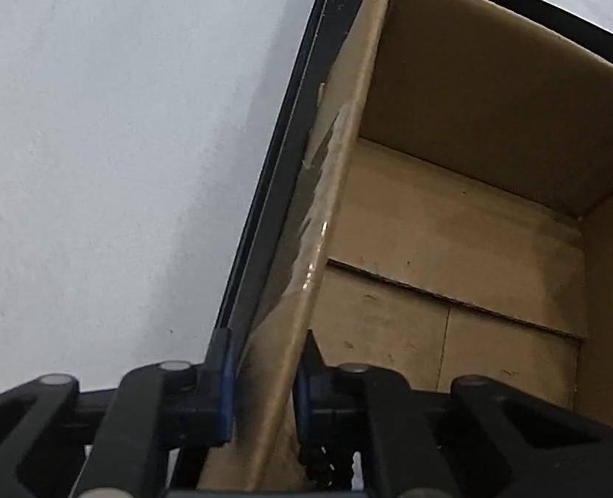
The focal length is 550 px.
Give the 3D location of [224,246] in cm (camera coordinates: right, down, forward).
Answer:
(-3.5, -0.1, 23.5)

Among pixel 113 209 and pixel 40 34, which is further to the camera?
pixel 40 34

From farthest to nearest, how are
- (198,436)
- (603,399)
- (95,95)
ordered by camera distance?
(95,95) → (603,399) → (198,436)

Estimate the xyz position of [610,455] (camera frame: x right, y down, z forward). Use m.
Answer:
(0.045, 0.031, 0.068)

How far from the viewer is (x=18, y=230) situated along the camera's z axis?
0.215 metres

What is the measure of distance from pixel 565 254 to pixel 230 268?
16.4 centimetres

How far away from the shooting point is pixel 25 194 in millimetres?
223

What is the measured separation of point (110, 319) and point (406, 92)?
15.3cm

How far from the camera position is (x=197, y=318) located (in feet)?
0.716

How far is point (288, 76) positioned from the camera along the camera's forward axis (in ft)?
0.946

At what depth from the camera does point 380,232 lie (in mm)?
240

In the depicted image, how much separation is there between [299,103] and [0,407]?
8.48 inches

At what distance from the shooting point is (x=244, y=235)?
216 millimetres

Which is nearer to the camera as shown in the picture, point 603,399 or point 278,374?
point 278,374

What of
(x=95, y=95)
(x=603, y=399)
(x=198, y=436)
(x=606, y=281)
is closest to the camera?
(x=198, y=436)

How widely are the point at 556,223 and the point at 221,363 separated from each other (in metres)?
0.207

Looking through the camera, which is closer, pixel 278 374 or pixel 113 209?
pixel 278 374

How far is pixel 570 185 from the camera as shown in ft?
0.792

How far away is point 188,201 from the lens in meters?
0.240

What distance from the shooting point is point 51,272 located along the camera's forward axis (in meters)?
0.211

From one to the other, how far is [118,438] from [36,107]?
222mm

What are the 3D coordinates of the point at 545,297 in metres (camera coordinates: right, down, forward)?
(0.113, 0.024, 0.243)

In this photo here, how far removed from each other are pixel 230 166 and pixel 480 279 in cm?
12.6
